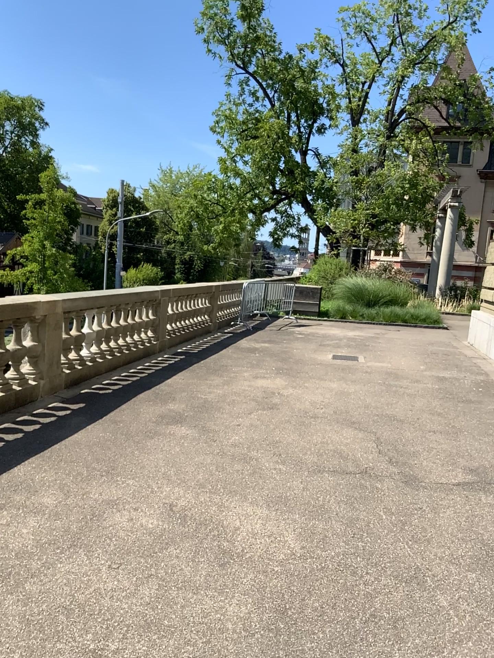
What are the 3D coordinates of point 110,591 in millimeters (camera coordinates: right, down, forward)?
(-631, 1257, 2562)

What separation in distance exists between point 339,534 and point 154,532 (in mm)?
1064

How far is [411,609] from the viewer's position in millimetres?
2533

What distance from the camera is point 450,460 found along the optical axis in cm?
422

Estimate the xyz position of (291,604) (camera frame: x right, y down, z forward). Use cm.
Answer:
(20, 128, 249)

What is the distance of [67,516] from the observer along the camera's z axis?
3.26 meters

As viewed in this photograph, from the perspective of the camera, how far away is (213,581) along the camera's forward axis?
2.67m

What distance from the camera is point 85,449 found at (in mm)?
4238

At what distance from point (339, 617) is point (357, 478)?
5.11 feet

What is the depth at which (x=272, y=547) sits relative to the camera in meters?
3.00

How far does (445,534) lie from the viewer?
3174mm

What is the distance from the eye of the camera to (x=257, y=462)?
170 inches

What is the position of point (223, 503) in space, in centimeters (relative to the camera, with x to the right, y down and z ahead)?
(-14, 118, 357)

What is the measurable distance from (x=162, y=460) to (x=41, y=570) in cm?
156

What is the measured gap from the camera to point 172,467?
414 cm
